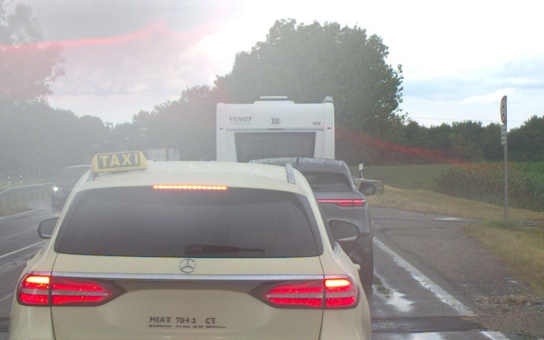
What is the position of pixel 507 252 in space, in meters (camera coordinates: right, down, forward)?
(3.99, 1.39, 28.22)

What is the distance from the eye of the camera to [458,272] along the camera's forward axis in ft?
75.3

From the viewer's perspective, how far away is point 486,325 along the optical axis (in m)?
15.2

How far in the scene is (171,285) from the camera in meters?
7.58

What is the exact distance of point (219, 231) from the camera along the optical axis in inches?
302

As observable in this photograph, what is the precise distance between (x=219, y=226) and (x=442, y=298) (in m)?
10.9

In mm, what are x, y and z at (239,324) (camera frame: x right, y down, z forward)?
(-148, 701, 7619)

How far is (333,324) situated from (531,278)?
14.2 meters

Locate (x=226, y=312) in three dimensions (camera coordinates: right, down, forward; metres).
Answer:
(-0.21, 0.65, 7.61)

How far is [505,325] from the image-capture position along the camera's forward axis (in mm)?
15136

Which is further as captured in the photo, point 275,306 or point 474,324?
point 474,324

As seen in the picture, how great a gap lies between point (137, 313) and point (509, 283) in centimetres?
1418

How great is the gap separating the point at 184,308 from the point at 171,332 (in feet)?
0.40

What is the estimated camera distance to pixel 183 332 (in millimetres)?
7591

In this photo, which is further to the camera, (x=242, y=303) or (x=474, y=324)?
(x=474, y=324)

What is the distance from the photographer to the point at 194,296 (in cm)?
761

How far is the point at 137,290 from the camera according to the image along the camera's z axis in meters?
7.60

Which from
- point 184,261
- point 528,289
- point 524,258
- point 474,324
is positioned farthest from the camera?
point 524,258

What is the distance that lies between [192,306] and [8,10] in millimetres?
72640

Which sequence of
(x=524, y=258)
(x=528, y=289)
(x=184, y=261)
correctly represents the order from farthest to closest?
(x=524, y=258)
(x=528, y=289)
(x=184, y=261)

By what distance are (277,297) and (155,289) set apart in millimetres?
561

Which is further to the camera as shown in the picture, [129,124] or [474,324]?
[474,324]

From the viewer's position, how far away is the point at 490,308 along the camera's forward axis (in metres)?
16.7
